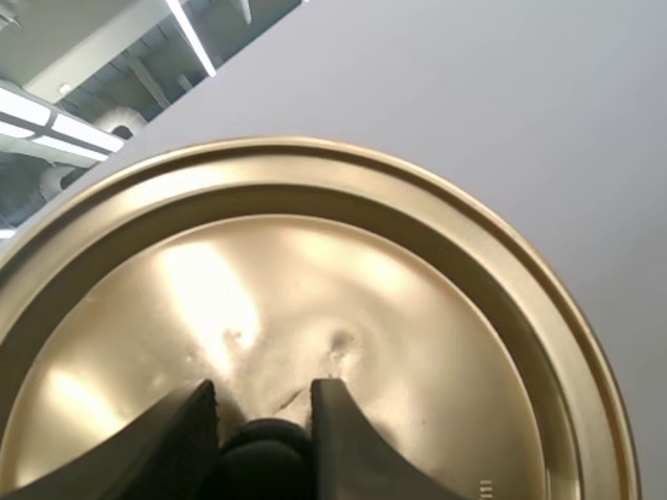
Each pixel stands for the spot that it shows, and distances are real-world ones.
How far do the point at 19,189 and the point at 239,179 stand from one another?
3599 millimetres

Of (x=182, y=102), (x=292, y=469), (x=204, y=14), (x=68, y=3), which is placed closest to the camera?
(x=292, y=469)

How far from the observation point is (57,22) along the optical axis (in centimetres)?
258.3

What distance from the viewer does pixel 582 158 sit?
18.95 inches

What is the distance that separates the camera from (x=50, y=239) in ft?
0.50

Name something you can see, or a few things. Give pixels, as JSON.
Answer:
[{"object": "brass-coloured round metal lid", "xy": [289, 276]}]

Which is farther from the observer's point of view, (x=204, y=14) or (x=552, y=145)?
(x=204, y=14)

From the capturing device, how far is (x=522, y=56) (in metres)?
0.47

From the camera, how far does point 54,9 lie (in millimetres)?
2467

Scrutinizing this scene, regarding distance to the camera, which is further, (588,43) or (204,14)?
(204,14)

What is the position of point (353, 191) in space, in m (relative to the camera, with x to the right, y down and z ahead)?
(0.006, -0.017, 0.159)

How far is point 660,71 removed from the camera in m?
0.48

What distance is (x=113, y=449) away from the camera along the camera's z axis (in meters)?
0.09

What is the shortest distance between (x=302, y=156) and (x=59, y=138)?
3.15m

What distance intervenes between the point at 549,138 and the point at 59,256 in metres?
0.43

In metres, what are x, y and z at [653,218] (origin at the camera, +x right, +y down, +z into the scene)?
(0.283, -0.028, 0.491)

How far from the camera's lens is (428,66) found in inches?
18.31

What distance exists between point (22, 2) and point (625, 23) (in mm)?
2306
